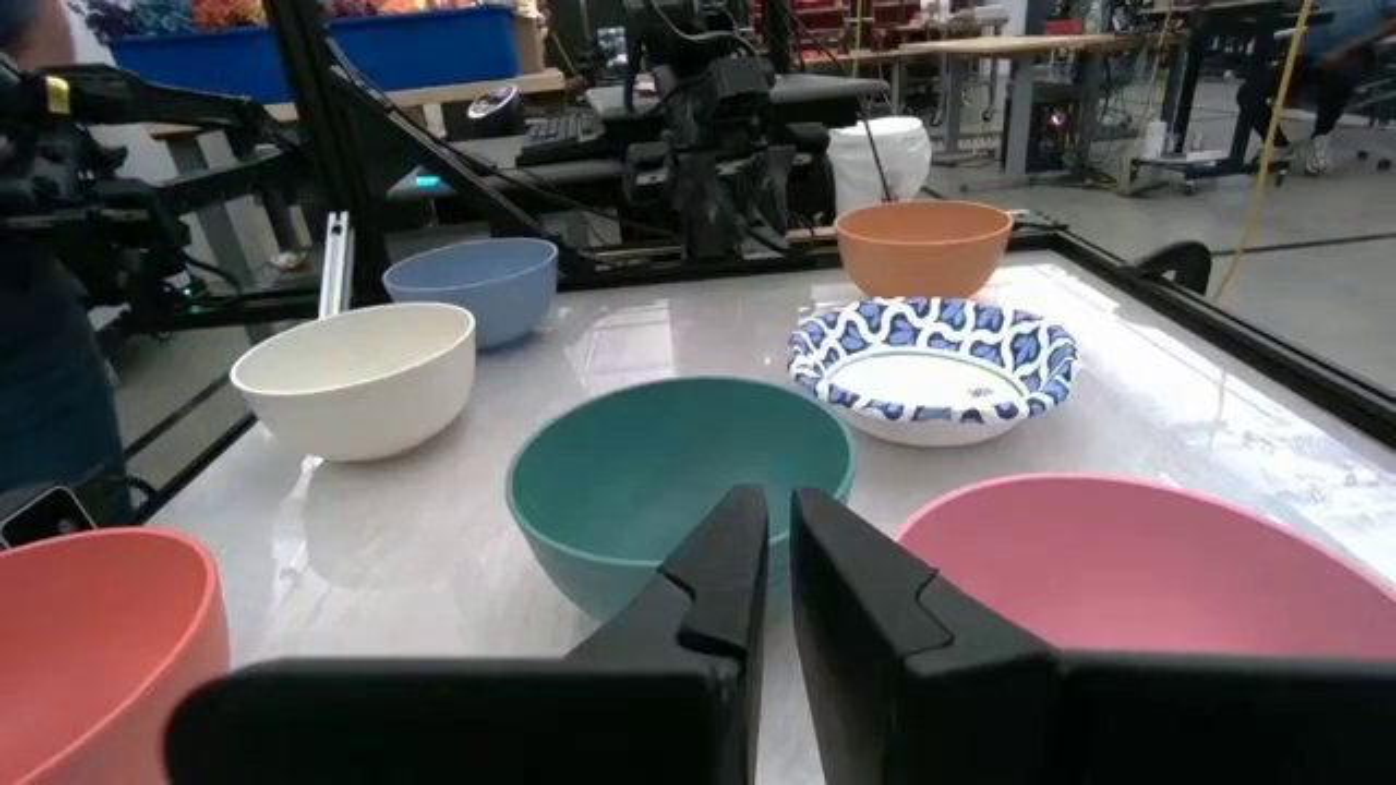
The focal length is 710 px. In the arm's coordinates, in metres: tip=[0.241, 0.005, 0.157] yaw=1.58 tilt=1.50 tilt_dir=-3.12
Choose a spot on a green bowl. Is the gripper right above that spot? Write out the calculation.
Green bowl: at (627, 467)
Going straight down, the gripper lands: below the image
Gap right in the image ≈ -0.061 m
Gap up in the image ≈ 0.219 m
Image right, in the arm's axes = (cos(yaw), sin(yaw)) = (cos(1.58), sin(1.58)) = (-0.009, 1.000)
Image up, in the arm's axes = (-sin(yaw), cos(yaw)) = (-1.000, -0.009)
Move = gap right × image right + gap up × image up = -0.061 × (-0.009, 1.000) + 0.219 × (-1.000, -0.009) = (-0.218, -0.063) m
Goal = tip + move = (0.241, 0.005) + (-0.218, -0.063) = (0.023, -0.058) m
Length of the move = √((-0.218)² + (-0.063)²) = 0.227 m
Lined up (within 0.02 m)? 0.227 ≥ 0.02, so no
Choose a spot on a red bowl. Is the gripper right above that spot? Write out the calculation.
Red bowl: at (114, 629)
Going straight down, the gripper lands: below the image
Gap right in the image ≈ -0.252 m
Gap up in the image ≈ 0.116 m
Image right, in the arm's axes = (cos(yaw), sin(yaw)) = (cos(1.58), sin(1.58)) = (-0.009, 1.000)
Image up, in the arm's axes = (-sin(yaw), cos(yaw)) = (-1.000, -0.009)
Move = gap right × image right + gap up × image up = -0.252 × (-0.009, 1.000) + 0.116 × (-1.000, -0.009) = (-0.114, -0.253) m
Goal = tip + move = (0.241, 0.005) + (-0.114, -0.253) = (0.127, -0.248) m
Length of the move = √((-0.114)² + (-0.253)²) = 0.277 m
Lined up (within 0.02 m)? 0.277 ≥ 0.02, so no
